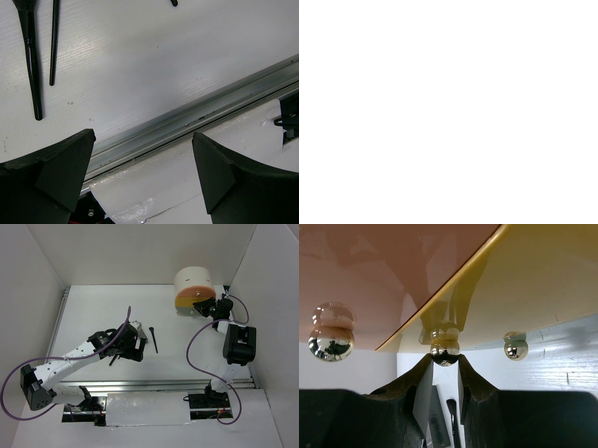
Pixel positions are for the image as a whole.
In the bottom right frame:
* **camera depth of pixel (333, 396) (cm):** 3.3
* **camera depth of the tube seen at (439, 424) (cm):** 42.2
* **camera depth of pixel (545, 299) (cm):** 8.0
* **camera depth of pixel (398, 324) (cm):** 10.5
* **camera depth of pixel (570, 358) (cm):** 18.7
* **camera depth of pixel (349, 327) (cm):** 10.4
